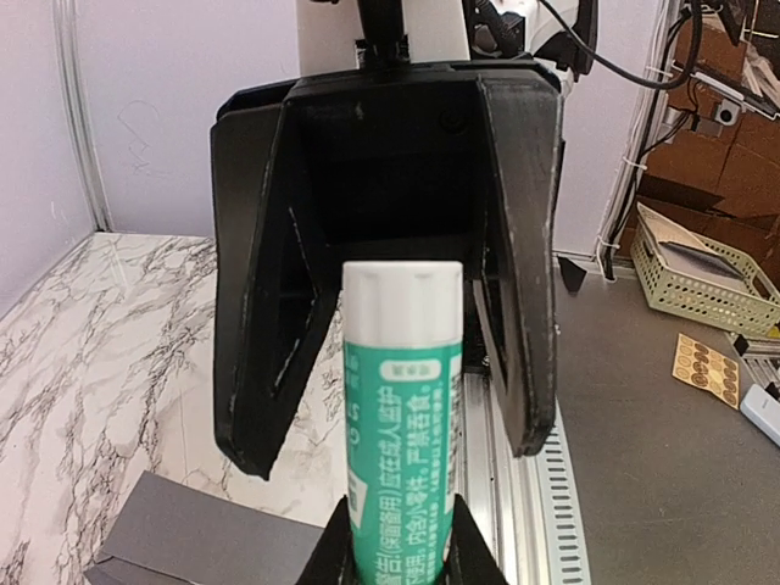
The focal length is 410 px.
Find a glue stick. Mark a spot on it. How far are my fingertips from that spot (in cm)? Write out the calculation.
Where the fingertips would meet: at (401, 515), depth ≈ 9.3 cm
Glue stick: at (402, 305), depth ≈ 5.8 cm
Forward = object depth - fingertip depth = 5.8 - 9.3 = -3.5 cm
Right of the fingertips ≈ 0.0 cm
Down from the fingertips ≈ -5.3 cm
Straight-line distance = √(forward² + right² + down²) = √((-3.5)² + 0.0² + (-5.3)²) = 6.4 cm
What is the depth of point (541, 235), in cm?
7.1
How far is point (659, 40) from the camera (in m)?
0.451
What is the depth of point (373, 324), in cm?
5.9
